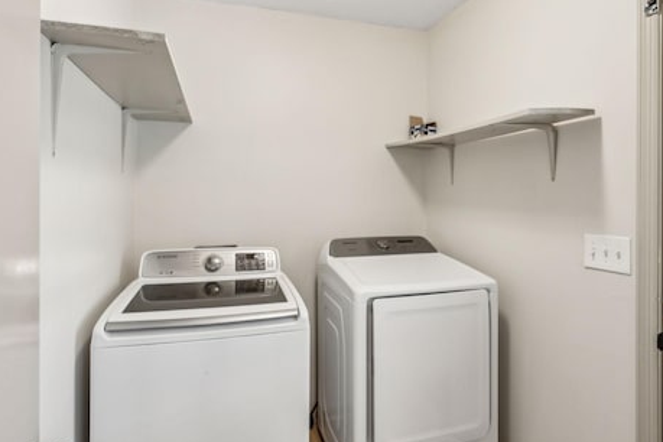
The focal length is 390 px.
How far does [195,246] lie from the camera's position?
2246 mm

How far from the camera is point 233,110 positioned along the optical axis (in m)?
2.28

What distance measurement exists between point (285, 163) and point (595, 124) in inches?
62.6

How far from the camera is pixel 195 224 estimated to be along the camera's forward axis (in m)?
2.25

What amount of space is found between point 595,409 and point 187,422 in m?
1.51

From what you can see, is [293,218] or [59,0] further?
[293,218]

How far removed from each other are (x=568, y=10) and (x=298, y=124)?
4.82 feet

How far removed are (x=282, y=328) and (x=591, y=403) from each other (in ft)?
4.06

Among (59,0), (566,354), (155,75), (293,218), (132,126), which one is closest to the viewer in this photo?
(59,0)

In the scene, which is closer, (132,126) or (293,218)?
(132,126)

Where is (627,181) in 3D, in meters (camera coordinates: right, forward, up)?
(1.04, 1.34, 0.14)

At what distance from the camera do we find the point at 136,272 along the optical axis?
2174mm

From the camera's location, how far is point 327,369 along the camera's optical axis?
2.12 m

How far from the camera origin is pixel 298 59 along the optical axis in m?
2.37

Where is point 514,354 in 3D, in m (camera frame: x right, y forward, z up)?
(0.90, 1.89, -0.66)

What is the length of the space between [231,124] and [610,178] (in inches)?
74.2

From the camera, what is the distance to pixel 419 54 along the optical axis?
2.60m

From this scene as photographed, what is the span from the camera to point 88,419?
144cm

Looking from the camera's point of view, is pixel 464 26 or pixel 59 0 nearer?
pixel 59 0

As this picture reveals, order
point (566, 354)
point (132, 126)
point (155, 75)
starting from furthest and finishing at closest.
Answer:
point (132, 126)
point (566, 354)
point (155, 75)

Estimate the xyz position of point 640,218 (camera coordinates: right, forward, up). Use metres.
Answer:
(1.04, 1.28, 0.01)

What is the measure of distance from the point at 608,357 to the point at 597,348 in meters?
0.05

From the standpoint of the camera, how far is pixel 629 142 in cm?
133
